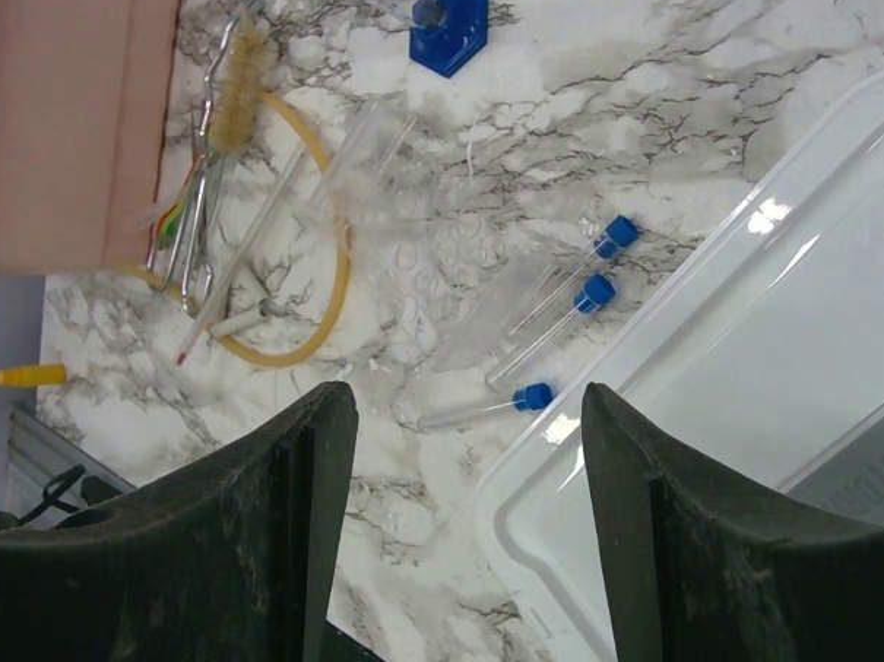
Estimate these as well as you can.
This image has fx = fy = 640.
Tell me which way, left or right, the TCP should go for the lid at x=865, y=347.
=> right
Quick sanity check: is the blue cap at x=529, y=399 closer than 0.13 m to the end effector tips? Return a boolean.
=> false
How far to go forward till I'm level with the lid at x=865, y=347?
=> approx. 56 mm
